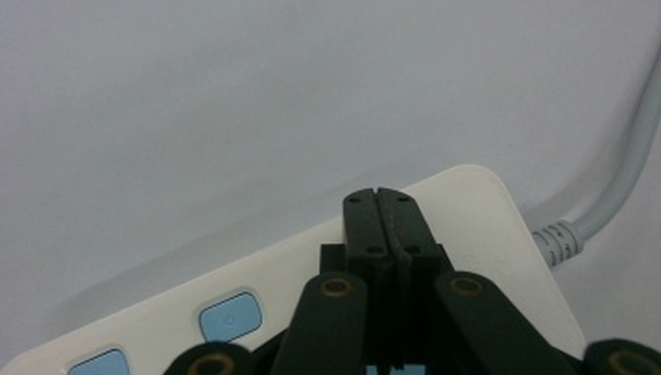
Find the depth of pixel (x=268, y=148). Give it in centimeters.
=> 16.2 cm
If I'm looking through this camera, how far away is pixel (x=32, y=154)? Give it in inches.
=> 6.6 in
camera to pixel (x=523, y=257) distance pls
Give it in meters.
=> 0.118 m
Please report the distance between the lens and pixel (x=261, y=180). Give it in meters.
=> 0.159 m
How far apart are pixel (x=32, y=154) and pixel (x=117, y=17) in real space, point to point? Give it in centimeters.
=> 6.9 cm
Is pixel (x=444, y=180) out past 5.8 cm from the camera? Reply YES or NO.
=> YES
